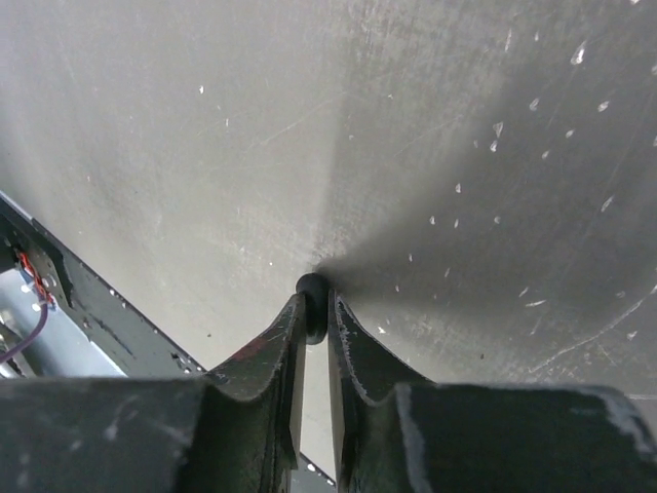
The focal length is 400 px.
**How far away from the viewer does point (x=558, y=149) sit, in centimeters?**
Looks like 8.8 cm.

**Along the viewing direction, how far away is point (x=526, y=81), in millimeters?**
Approximately 86 mm.

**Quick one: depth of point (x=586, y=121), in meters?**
Close to 0.083 m.

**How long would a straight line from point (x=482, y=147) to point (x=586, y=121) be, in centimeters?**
roughly 2.2 cm

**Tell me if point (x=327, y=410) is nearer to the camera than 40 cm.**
Yes

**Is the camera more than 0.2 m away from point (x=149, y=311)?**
Yes

